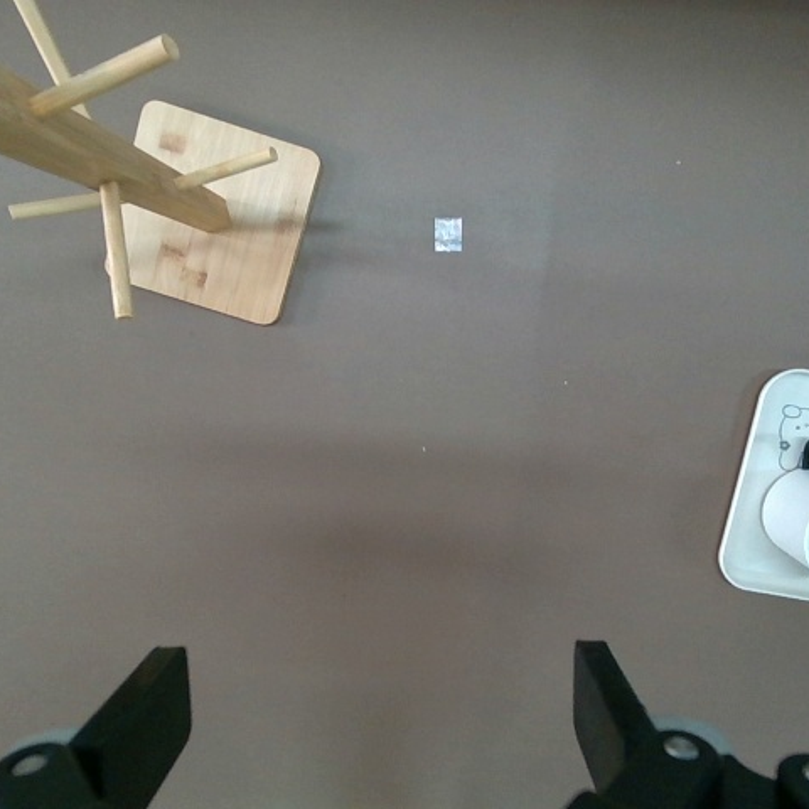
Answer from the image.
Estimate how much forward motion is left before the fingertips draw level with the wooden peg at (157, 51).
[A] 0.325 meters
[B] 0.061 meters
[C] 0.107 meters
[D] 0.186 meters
C
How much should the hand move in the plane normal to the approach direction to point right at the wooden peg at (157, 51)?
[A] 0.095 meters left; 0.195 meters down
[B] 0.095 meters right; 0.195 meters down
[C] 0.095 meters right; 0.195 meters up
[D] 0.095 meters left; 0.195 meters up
D
